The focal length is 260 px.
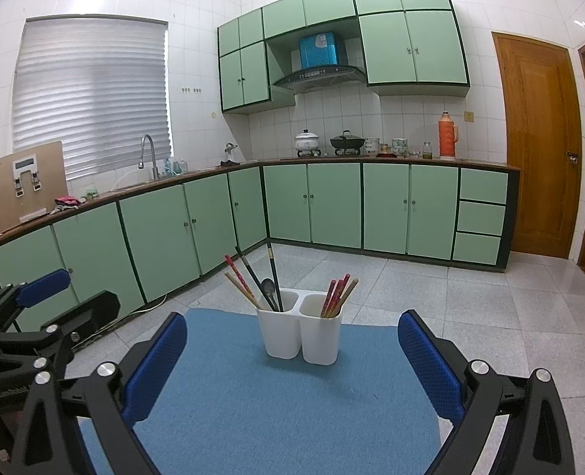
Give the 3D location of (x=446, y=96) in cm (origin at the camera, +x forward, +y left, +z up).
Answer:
(177.1, -135.9, 124.6)

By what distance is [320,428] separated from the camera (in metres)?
0.323

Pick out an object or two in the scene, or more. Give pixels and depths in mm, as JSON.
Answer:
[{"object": "dark metal spoon", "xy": [269, 288], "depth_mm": 489}]

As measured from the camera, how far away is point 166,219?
1571 mm

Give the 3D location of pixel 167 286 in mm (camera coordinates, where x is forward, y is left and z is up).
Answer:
(1628, 855, -337)

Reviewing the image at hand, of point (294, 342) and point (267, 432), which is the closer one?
point (267, 432)

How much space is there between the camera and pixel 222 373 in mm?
446

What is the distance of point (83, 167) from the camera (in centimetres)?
141.2

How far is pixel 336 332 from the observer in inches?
16.70

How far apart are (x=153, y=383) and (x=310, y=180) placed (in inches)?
85.18

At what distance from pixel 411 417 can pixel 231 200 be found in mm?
2008

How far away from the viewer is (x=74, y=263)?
3.467 ft

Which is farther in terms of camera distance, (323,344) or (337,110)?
(337,110)

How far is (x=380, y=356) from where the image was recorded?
0.459 meters

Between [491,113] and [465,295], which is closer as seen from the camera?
[465,295]

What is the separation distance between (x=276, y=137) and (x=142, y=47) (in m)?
1.780

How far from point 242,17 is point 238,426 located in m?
3.100

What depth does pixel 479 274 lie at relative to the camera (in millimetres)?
1588
